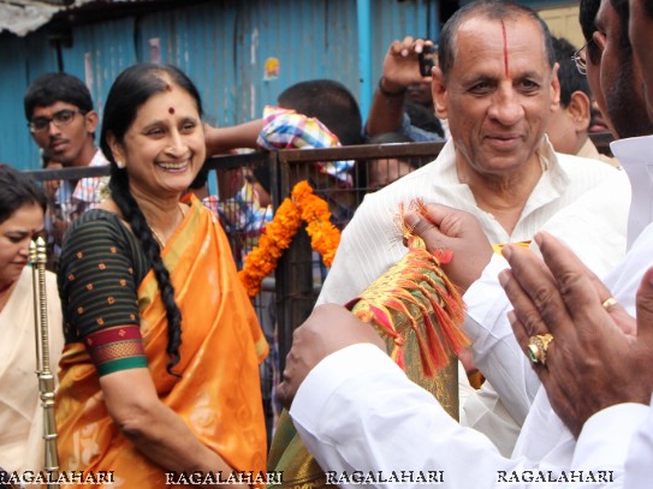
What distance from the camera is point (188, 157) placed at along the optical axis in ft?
11.0

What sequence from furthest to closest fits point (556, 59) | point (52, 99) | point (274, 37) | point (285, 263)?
point (274, 37) → point (52, 99) → point (285, 263) → point (556, 59)

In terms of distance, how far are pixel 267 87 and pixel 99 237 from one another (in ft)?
21.8

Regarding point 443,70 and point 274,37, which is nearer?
point 443,70

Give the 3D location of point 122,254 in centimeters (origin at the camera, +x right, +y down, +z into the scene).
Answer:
(-61, 3, 307)

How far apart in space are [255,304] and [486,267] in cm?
262

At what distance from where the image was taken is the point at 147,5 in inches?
395

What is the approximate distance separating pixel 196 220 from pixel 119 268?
488 millimetres

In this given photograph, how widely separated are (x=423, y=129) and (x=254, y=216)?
1.32 metres

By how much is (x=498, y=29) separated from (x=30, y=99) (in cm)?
320

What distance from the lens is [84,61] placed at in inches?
432

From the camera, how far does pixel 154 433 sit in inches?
117

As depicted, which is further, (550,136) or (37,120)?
(37,120)

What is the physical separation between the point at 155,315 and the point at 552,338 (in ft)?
6.48

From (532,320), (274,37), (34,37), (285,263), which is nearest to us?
(532,320)

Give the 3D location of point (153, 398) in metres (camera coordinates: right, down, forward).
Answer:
(-0.50, 0.44, 3.00)

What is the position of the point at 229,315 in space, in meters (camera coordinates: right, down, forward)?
(-0.32, 0.23, 3.38)

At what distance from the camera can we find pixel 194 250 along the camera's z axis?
335cm

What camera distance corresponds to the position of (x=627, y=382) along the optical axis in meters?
1.25

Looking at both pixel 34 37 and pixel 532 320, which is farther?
pixel 34 37

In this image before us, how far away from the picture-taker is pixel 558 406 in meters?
1.34

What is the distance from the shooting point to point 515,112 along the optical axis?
3.02 metres

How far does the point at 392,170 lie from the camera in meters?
4.13
